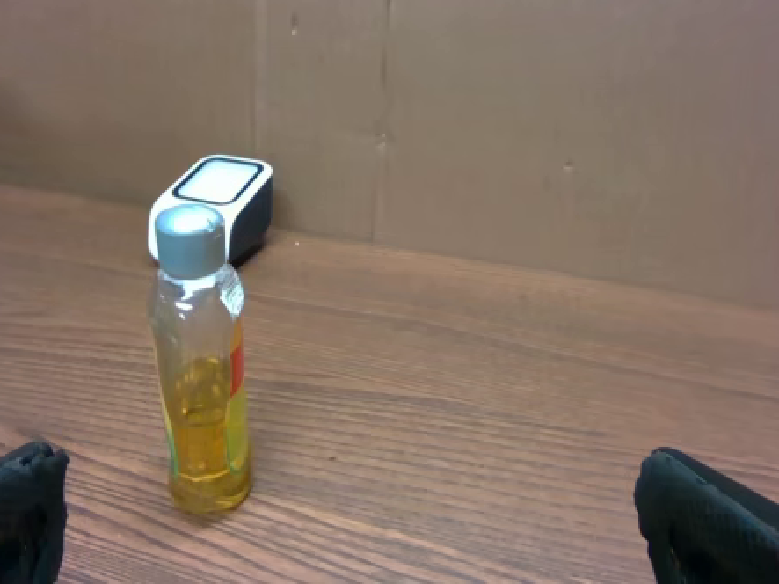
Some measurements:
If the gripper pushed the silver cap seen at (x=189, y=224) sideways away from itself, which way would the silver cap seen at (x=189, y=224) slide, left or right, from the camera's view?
left
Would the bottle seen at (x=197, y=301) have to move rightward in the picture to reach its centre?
yes
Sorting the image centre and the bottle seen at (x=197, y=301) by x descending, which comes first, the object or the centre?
the centre
